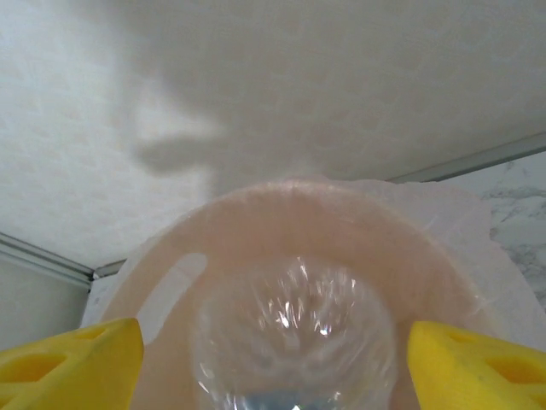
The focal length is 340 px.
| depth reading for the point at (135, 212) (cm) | 61.4 |
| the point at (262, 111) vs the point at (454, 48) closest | point at (454, 48) |
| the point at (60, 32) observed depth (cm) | 33.0 |
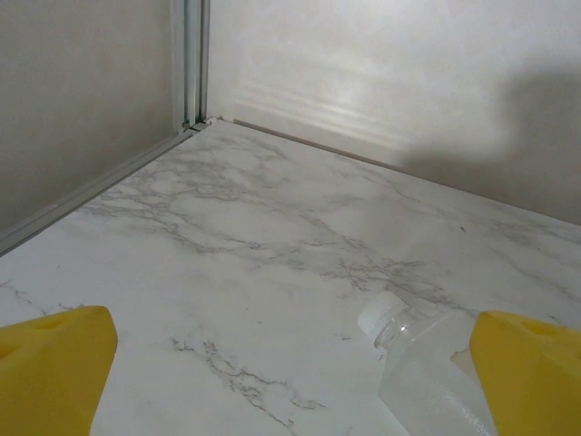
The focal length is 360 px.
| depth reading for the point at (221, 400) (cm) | 19.2 |
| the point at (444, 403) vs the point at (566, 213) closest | point at (444, 403) |
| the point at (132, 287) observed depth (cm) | 24.4 |
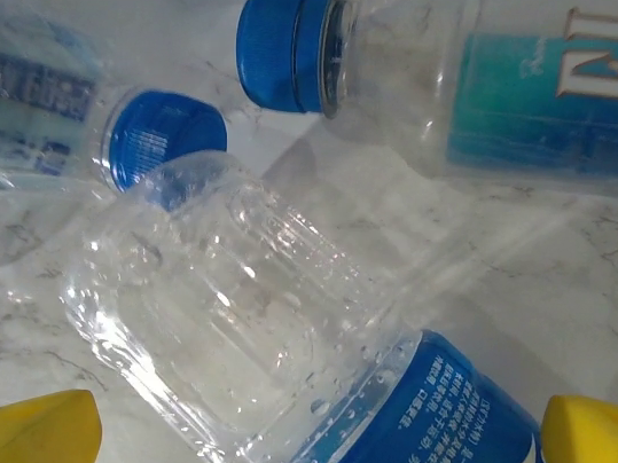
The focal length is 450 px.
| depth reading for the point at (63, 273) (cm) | 17.3 |
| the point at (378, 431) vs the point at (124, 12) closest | point at (378, 431) |
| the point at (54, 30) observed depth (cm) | 16.4 |
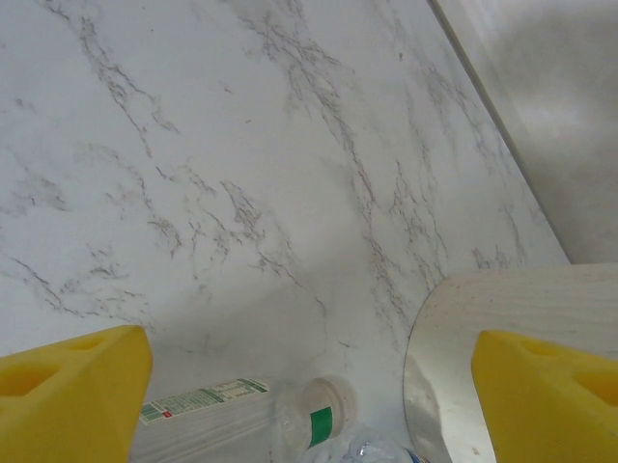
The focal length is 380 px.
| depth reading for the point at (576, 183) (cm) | 53.5 |
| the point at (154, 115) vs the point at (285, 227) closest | point at (154, 115) |
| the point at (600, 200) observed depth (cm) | 53.6 |
